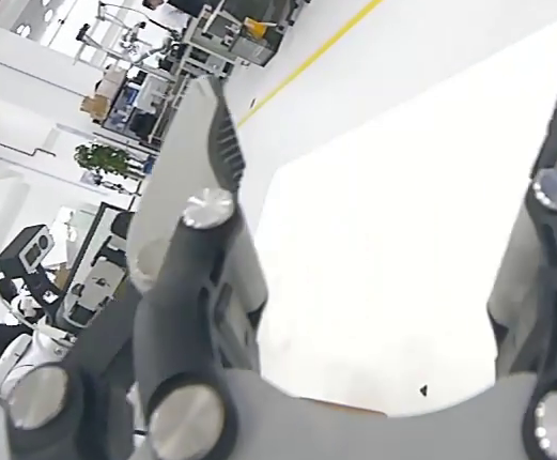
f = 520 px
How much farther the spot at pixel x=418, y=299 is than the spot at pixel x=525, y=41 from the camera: 7.2cm.
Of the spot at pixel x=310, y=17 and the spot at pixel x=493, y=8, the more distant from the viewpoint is the spot at pixel x=310, y=17.
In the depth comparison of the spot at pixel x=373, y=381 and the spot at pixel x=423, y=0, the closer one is the spot at pixel x=373, y=381.
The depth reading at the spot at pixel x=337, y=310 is 60.3cm.
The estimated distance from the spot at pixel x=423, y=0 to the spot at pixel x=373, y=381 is 198.7cm.
